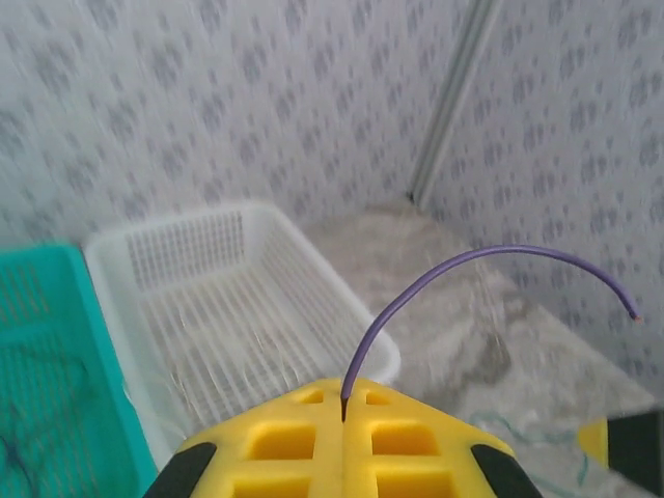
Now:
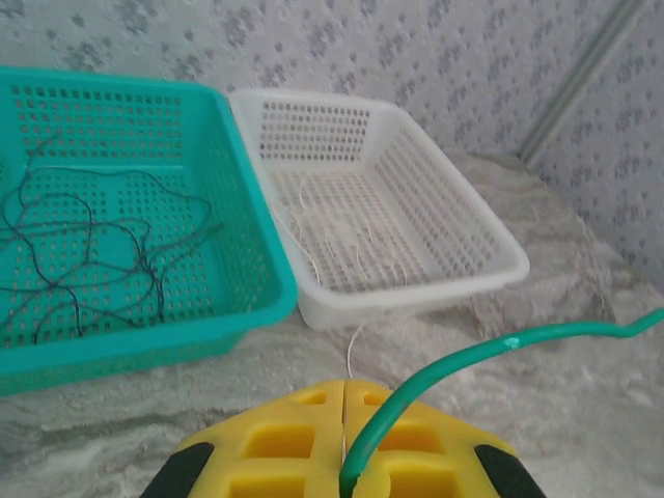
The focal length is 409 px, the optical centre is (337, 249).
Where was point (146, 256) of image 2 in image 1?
[16, 447]
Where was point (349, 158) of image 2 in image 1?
[233, 258]
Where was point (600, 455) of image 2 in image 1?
out of view
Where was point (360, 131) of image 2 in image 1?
[237, 231]
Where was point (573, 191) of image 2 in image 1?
[464, 222]
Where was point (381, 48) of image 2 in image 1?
[238, 148]
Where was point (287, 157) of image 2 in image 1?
[168, 276]
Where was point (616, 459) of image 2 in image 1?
out of view
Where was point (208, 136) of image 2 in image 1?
[69, 291]
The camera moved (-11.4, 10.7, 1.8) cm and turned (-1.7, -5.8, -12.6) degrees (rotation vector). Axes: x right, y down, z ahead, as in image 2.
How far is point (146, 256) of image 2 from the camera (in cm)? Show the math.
Same point in image 1: (16, 447)
Lens distortion: small
Corrected for the turn = (16, 447) rotated by (1.7, 5.8, 12.6) degrees = (51, 355)
Parallax in y = 355 - 256 = 99 px
Pixels from centre = 355 - 249 = 106 px
Depth = (focal length * move down - pixels from centre * move ahead) / parallax = (409 * 10.7 - 106 * 1.8) / 99 = (4376.3 - 190.8) / 99 = 4185.5 / 99 = 42.3 cm
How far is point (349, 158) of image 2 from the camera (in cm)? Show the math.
Same point in image 1: (233, 258)
Lens distortion: small
Corrected for the turn = (233, 258) rotated by (1.7, 5.8, 12.6) degrees = (278, 228)
Parallax in x = 278 - 349 = -71 px
Pixels from centre = 278 - 337 = -59 px
Depth = (focal length * move right - pixels from centre * move ahead) / parallax = (409 * (-11.4) - (-59) * 1.8) / (-71) = (-4662.6 - (-106.2)) / (-71) = -4556.4 / (-71) = 64.2 cm
